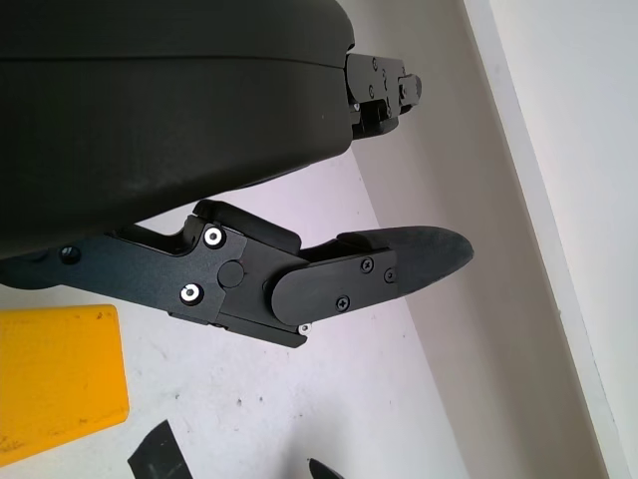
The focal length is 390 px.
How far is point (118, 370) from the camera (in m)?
0.151
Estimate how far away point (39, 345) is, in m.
0.129
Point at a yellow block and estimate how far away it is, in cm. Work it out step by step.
Pixel: (56, 379)
Opposite edges: (56, 308), (64, 443)
Span in the image = sqrt((64 - 56)^2 + (443 - 308)^2) = 135 px
True span ≈ 4.5 cm
Distance from the camera = focal length * true span / span in the image = 390 * 4.5 / 135 = 13.0 cm
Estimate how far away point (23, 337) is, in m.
0.125
